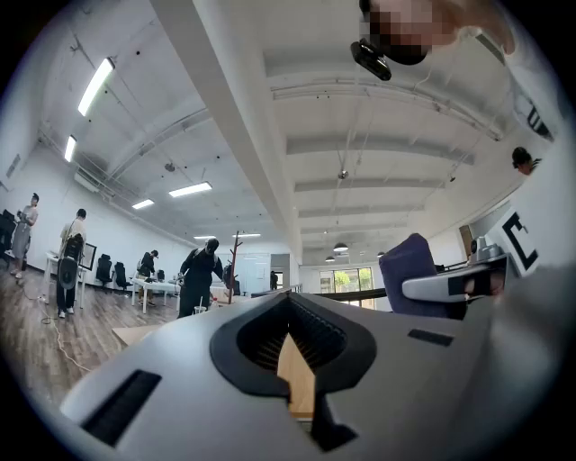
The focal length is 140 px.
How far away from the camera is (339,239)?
243.84 inches

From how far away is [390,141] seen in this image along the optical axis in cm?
238.5

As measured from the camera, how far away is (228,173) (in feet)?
10.72

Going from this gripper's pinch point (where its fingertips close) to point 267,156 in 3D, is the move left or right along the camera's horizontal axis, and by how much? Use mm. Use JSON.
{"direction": "left", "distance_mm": 241}

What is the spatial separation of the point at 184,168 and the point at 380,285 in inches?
315.80

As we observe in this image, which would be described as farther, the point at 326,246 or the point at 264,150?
the point at 326,246

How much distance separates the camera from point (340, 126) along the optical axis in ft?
7.28

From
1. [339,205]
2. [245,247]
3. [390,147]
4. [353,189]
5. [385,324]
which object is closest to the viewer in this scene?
[385,324]

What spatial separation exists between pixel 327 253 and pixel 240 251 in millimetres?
3897

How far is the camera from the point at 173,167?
194.3 cm

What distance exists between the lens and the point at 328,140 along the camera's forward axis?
254.2 centimetres

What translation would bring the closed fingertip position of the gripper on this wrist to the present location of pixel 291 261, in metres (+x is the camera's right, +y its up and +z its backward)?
(0.152, -1.300, -5.390)

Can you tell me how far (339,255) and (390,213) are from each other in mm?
2857

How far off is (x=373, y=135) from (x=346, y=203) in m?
2.60

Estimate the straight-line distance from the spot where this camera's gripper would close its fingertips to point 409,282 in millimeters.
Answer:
142

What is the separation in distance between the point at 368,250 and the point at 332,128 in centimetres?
569.5

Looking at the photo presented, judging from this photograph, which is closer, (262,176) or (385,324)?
(385,324)

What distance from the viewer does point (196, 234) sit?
5873 mm

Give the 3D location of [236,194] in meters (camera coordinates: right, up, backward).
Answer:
(-1.606, 1.095, -4.078)

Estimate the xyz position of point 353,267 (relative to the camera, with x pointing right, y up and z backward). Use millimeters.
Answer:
(2887, -1718, -5502)

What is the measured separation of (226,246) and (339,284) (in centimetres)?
519.9

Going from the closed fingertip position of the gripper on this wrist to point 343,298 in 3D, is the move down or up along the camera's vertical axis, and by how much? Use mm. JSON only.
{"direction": "down", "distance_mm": 544}

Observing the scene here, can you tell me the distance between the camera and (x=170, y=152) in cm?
232.3

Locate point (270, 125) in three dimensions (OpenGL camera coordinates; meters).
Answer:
(-0.241, 1.483, -1.678)

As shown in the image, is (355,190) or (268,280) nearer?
(355,190)

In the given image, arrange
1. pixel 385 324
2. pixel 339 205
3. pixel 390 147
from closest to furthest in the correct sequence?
pixel 385 324 < pixel 390 147 < pixel 339 205

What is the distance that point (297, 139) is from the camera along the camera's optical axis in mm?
2540
